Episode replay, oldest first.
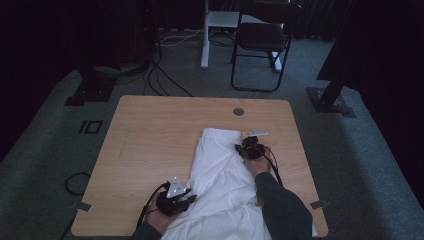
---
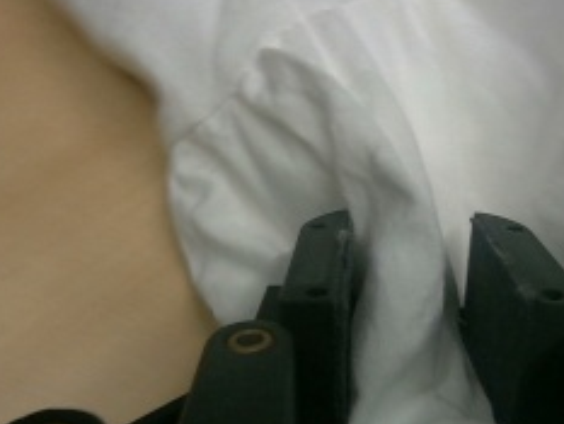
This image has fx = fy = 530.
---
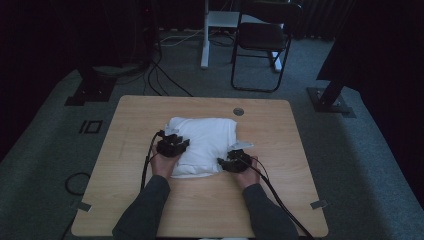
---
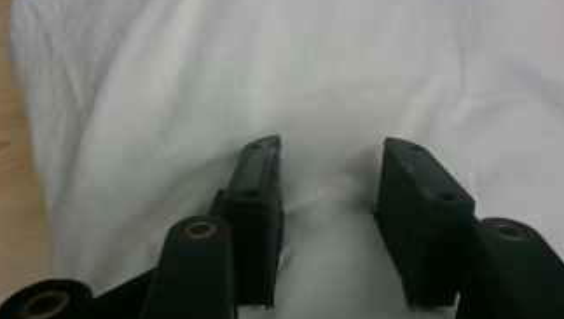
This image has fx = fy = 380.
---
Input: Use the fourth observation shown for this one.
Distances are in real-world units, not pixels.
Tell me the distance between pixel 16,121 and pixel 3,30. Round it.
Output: 0.06 m
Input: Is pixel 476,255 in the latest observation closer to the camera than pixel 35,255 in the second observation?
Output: yes
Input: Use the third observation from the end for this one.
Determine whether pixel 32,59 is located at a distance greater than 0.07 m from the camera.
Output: yes
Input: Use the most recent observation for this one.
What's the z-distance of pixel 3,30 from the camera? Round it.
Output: 0.19 m
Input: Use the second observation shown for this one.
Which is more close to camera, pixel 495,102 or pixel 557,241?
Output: pixel 557,241
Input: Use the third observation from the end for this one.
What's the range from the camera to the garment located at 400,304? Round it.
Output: 0.09 m
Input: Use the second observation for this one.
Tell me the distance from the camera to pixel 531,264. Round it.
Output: 0.08 m
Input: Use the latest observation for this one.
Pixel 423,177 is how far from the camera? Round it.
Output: 0.08 m
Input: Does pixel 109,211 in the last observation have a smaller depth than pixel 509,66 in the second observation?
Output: yes
